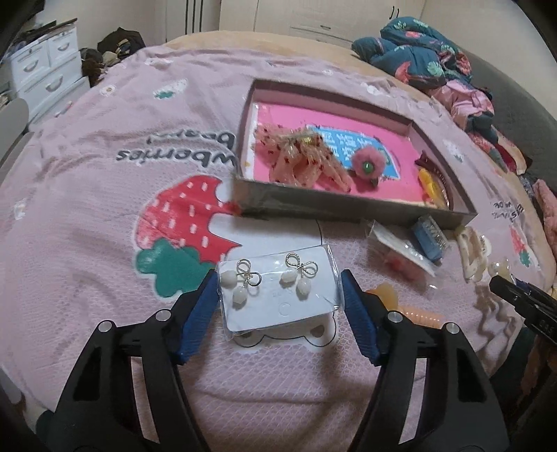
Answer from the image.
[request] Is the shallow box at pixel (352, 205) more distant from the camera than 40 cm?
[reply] No.
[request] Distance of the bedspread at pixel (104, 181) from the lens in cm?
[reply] 16.2
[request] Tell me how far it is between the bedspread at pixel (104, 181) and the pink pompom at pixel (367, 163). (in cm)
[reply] 27.3
